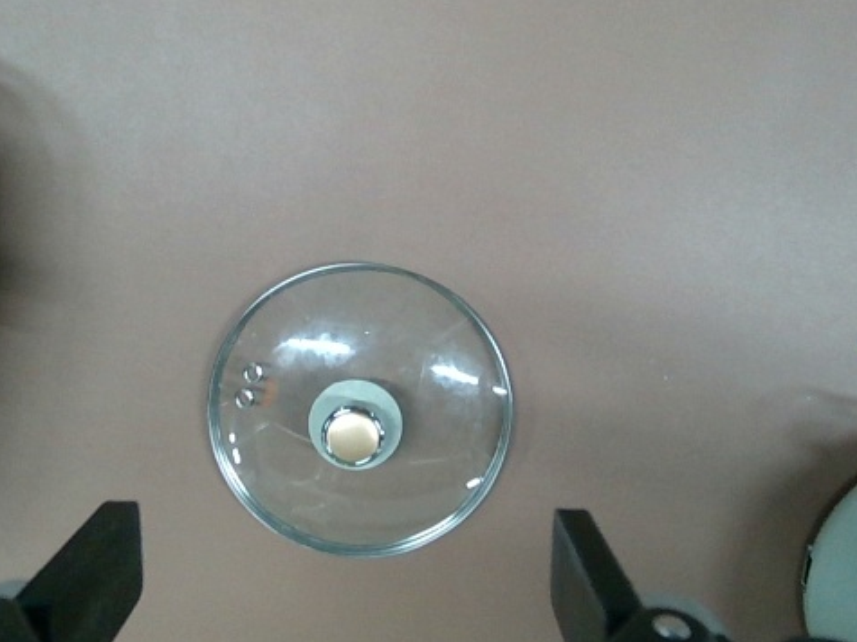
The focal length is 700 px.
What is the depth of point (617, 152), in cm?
53.7
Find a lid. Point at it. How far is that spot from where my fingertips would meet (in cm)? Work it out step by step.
Where the fingertips would meet: pixel (347, 546), depth ≈ 16.4 cm
Lid: pixel (280, 439), depth ≈ 56.3 cm
Forward = object depth − fingertip depth = 56.3 − 16.4 = 39.9 cm
Right of the fingertips ≈ -7.9 cm
Down from the fingertips ≈ 6.4 cm
Total distance = √(forward² + right² + down²) = √(39.9² + (-7.9)² + 6.4²) = 41.2 cm
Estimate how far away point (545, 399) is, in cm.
56.0
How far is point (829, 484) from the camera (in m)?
0.57
